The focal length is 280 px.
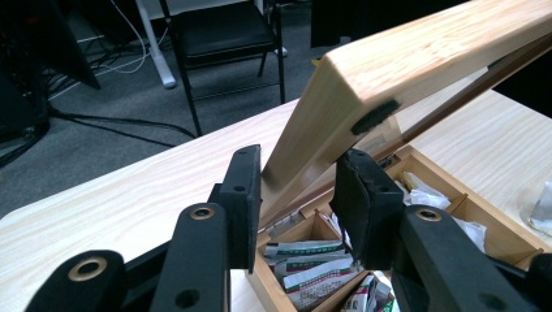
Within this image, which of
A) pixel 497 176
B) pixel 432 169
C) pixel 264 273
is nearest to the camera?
pixel 264 273

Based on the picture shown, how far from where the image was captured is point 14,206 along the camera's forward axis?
3.575 feet

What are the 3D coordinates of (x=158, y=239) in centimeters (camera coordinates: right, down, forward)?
(-13.9, 9.9, 33.1)

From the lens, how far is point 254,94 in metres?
1.589

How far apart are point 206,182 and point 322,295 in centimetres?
22.1

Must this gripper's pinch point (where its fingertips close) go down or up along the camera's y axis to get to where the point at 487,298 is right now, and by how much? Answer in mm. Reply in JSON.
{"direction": "down", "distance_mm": 18}

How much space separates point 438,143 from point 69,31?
1456 millimetres

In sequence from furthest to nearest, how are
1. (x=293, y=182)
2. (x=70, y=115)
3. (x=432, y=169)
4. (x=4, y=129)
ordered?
1. (x=70, y=115)
2. (x=4, y=129)
3. (x=432, y=169)
4. (x=293, y=182)

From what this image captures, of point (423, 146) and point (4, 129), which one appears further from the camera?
point (4, 129)

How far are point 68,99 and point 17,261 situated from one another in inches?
61.42

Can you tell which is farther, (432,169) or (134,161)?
(134,161)

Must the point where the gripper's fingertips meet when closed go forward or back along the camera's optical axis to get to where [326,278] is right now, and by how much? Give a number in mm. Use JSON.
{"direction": "forward", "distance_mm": 115}

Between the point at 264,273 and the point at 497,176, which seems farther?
the point at 497,176

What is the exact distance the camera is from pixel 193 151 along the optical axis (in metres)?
0.429

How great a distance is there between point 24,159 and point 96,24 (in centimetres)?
99.5

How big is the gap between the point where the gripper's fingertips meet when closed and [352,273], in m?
0.156

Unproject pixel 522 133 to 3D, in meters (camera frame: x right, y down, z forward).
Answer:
(0.397, -0.037, 0.451)

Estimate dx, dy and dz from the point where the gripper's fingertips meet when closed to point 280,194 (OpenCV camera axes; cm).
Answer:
(-0.8, 0.9, 0.7)

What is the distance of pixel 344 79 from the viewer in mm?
57

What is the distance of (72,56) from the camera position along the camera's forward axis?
1.316 metres

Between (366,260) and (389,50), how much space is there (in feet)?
0.190

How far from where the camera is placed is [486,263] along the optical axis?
5.6 centimetres

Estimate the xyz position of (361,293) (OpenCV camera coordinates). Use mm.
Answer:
(68, 109, 223)

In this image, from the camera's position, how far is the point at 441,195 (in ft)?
0.944

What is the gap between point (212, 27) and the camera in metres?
1.197

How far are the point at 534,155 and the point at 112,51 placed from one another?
2.201 metres

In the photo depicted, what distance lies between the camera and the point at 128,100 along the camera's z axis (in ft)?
5.060
